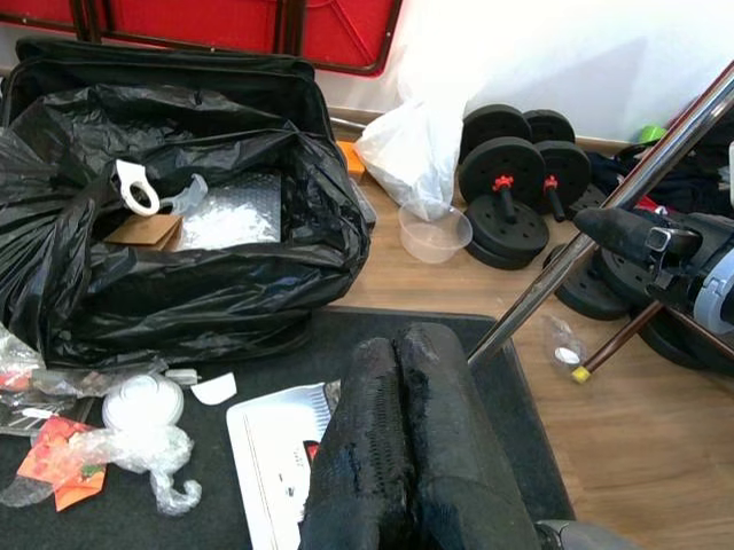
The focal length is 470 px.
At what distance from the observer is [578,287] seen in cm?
102.4

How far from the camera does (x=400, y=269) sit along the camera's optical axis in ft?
3.194

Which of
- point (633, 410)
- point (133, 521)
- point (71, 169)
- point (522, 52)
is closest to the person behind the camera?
point (133, 521)

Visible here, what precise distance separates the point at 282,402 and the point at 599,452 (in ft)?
1.831

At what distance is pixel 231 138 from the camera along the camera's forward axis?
739 millimetres

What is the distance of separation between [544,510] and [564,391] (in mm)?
235

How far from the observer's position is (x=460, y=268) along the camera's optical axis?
3.359 ft

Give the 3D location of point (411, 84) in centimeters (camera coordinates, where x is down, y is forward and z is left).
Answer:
(-44.4, 108.7, -7.9)

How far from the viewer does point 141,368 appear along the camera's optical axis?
0.603 meters

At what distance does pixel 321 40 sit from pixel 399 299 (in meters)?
0.602

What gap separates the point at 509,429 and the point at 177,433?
0.529 metres

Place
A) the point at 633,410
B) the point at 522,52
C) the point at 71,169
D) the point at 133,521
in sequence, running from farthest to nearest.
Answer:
the point at 522,52 → the point at 633,410 → the point at 71,169 → the point at 133,521

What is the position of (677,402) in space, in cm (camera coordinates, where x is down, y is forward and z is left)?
(25.9, 92.7, -59.7)

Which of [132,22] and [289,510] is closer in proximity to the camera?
[289,510]

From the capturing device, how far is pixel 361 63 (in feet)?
3.546

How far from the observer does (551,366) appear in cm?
90.7

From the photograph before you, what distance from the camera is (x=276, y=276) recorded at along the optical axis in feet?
2.199

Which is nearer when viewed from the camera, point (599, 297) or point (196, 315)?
point (196, 315)

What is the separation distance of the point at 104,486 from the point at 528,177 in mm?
1014

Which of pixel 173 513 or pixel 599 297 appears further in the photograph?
pixel 599 297

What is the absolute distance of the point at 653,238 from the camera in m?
0.301

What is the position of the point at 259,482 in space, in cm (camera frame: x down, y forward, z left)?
(28.0, 61.5, 15.7)

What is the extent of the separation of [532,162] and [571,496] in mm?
707
